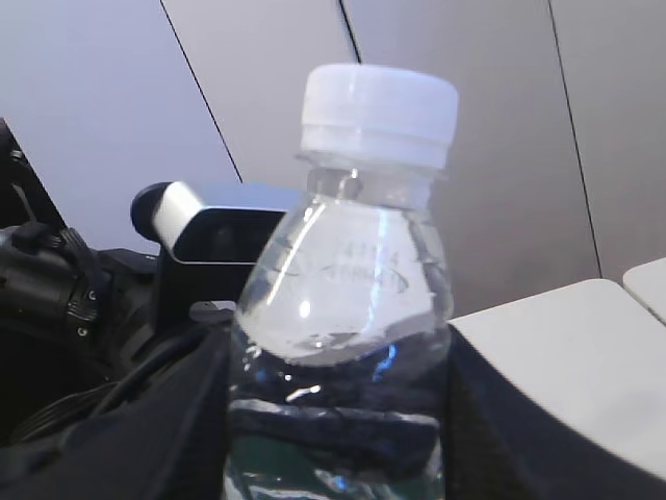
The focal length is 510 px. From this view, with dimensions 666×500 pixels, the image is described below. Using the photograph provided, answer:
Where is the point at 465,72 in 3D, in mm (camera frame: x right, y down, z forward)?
(292, -354, 1149)

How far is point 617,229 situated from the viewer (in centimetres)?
131.1

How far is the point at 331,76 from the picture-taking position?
97 mm

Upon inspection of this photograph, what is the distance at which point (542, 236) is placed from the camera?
4.315 feet

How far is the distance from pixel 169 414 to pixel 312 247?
3.7 centimetres

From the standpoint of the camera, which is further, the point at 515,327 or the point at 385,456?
the point at 515,327

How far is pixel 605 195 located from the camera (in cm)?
127.5

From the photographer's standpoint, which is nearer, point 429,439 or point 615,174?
point 429,439

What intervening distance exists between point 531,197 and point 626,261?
330 millimetres

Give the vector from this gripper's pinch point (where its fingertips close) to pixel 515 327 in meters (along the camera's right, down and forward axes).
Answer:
(0.241, 0.104, 0.562)

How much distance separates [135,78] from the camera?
1.203 metres

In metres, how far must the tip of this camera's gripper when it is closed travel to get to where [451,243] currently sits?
1.213

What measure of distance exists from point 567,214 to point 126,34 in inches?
44.83

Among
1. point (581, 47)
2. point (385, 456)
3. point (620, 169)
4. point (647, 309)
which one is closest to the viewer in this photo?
point (385, 456)

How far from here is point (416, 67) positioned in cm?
113.7

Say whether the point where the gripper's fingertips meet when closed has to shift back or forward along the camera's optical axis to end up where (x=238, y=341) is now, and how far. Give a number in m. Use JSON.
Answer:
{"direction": "back", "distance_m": 0.023}

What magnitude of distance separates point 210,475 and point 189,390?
0.019 meters

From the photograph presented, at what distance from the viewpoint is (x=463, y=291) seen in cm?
134.9

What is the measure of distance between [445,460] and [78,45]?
1.296m

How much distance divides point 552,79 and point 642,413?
0.869m

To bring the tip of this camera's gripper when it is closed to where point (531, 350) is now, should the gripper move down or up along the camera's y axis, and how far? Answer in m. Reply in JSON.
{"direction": "down", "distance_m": 0.123}

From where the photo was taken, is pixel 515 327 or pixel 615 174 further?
pixel 615 174

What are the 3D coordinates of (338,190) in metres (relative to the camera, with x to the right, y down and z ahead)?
(0.001, -0.008, 0.098)

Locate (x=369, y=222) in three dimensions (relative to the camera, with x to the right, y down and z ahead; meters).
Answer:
(0.007, -0.002, 0.097)

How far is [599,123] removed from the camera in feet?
3.947

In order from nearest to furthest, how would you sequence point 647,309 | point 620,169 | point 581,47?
1. point 647,309
2. point 581,47
3. point 620,169

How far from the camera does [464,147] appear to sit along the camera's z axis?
1.212 meters
